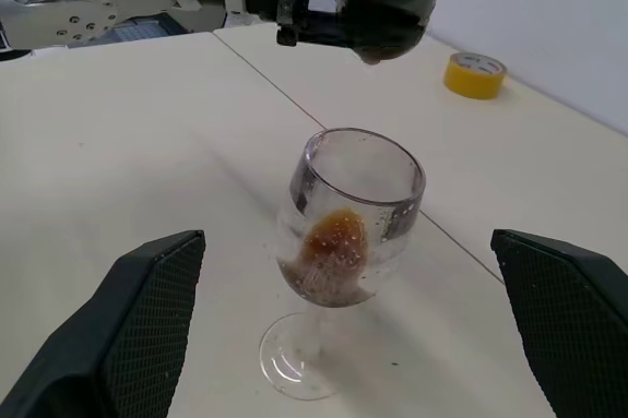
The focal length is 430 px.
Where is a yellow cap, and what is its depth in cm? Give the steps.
Position in the image: (474, 76)
Opposite edges: (447, 67), (501, 84)
Apparent size = √((501 − 447)² + (84 − 67)²) = 57 px
Real size ≈ 8.0 cm
Distance from the camera = focal length × real size ÷ apparent size = 430 × 8.0 ÷ 57 = 60.4 cm
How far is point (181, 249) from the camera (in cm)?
8.7
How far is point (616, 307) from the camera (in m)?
0.065
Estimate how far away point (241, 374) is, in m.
0.291
